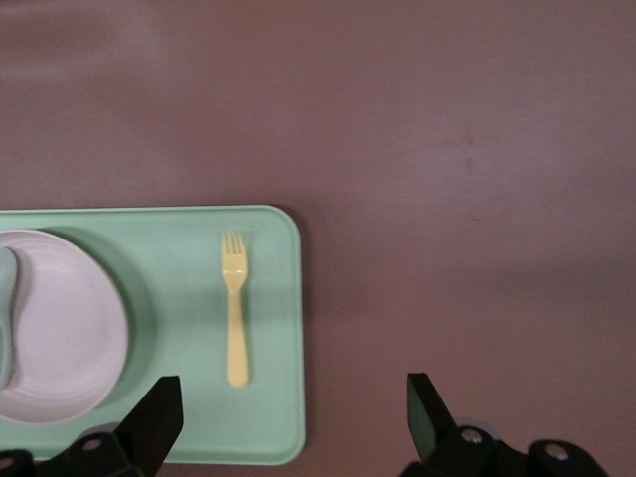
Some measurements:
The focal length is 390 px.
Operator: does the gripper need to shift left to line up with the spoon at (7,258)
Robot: yep
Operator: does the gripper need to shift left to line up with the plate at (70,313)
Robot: yep
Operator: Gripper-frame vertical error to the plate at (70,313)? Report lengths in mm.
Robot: down by 41 millimeters
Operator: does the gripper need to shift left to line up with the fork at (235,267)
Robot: yep
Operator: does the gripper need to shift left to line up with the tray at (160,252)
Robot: yep
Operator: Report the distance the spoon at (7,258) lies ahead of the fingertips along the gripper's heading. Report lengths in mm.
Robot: about 214 millimeters
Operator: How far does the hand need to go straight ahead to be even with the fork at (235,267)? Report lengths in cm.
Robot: about 21.3 centimeters
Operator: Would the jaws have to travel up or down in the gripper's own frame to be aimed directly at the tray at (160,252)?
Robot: up
